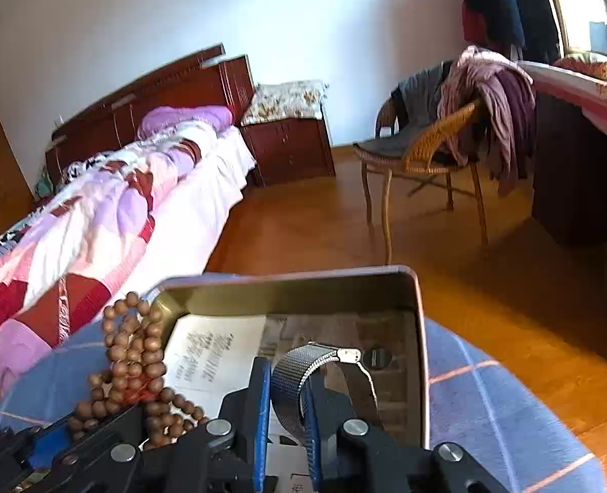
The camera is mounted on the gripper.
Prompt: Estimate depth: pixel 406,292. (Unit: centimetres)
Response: Pixel 406,292 lies at roughly 18.8 centimeters from the camera.

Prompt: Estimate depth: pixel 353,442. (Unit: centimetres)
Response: Pixel 353,442 lies at roughly 6.7 centimeters from the camera.

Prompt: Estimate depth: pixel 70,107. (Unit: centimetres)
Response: Pixel 70,107 lies at roughly 197.6 centimeters from the camera.

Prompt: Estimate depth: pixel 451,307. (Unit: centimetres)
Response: Pixel 451,307 lies at roughly 93.5 centimeters from the camera.

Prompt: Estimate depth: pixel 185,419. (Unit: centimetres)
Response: Pixel 185,419 lies at roughly 12.8 centimeters from the camera.

